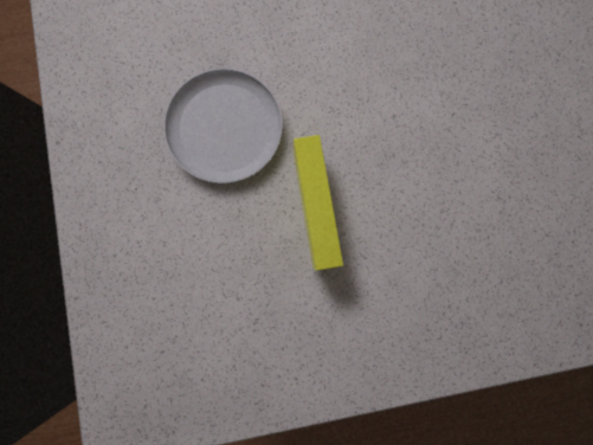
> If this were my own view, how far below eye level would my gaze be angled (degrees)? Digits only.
86
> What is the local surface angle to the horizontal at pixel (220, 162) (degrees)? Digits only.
0
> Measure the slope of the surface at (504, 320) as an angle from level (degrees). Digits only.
0
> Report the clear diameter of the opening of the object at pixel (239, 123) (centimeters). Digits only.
13.9
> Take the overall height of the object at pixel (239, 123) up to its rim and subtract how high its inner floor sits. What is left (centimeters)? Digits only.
1.5
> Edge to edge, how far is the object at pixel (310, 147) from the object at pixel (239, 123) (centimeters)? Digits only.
1.8
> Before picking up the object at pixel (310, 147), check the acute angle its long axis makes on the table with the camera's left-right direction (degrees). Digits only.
80
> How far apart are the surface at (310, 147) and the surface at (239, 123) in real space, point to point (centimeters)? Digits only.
11.4
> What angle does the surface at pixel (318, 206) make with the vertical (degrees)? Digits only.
90
